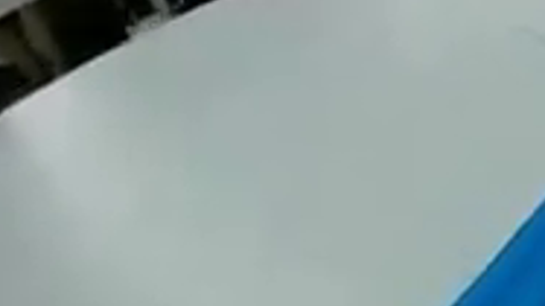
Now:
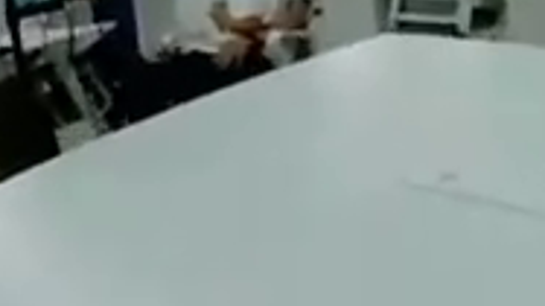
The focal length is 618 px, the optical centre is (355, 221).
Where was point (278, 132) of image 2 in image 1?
out of view
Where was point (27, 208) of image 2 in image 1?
[113, 84]
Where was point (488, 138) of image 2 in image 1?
out of view
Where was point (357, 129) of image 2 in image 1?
out of view
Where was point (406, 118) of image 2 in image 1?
out of view
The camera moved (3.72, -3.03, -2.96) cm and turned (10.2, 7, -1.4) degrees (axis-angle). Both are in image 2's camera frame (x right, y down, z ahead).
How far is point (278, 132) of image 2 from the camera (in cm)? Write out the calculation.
Match in image 1: out of view, so can't triangulate
Estimated depth ≈ 73.2 cm
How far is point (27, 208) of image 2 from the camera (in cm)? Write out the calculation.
Match in image 1: (113, 84)
Lens distortion: too large to triangulate
Estimated depth ≈ 60.8 cm
